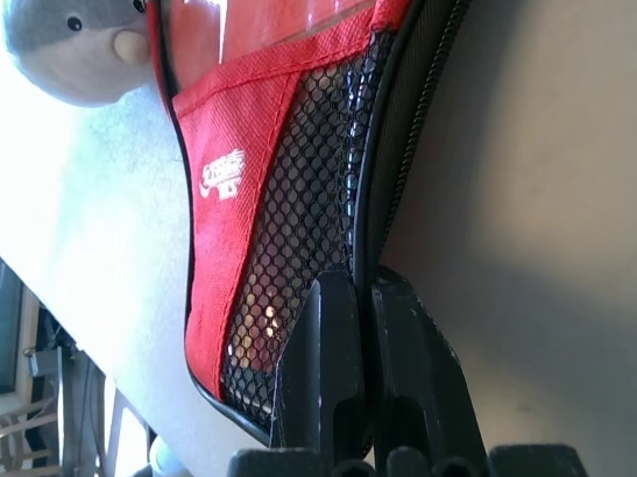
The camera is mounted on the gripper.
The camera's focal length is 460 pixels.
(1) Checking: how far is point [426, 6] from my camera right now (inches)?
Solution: It's about 4.5 inches away.
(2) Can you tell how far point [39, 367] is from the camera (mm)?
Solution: The camera is 1459 millimetres from point [39, 367].
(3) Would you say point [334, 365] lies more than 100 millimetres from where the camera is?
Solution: no
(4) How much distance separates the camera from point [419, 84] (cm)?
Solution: Point [419, 84] sits about 11.9 centimetres away.
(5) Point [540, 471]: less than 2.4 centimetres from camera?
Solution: no
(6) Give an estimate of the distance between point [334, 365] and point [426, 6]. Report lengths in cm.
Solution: Around 8.9 centimetres.
